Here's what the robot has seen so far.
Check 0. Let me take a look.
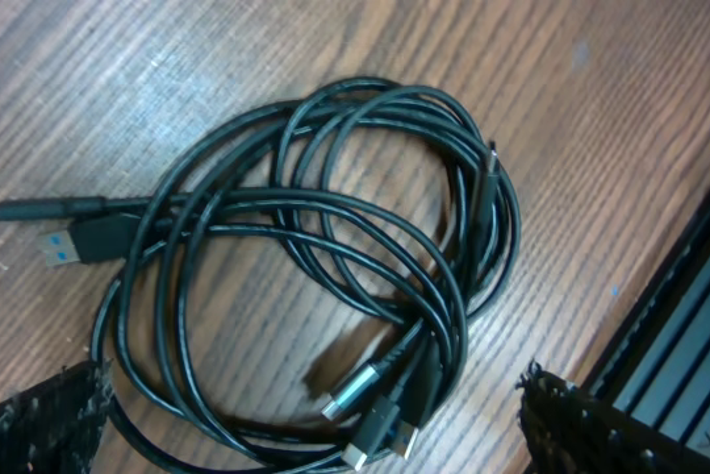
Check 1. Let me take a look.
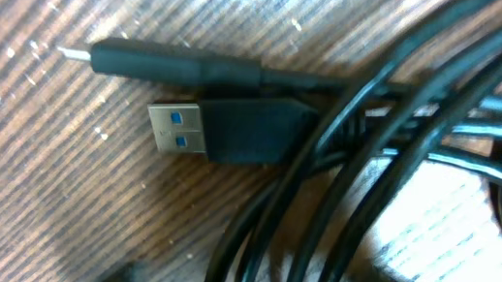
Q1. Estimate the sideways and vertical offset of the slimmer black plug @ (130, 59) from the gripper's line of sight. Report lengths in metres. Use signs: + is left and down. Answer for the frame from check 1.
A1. (+0.025, -0.064)

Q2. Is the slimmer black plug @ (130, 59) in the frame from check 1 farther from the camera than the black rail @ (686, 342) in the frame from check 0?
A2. No

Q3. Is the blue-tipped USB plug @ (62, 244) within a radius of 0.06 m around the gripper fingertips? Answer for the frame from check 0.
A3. No

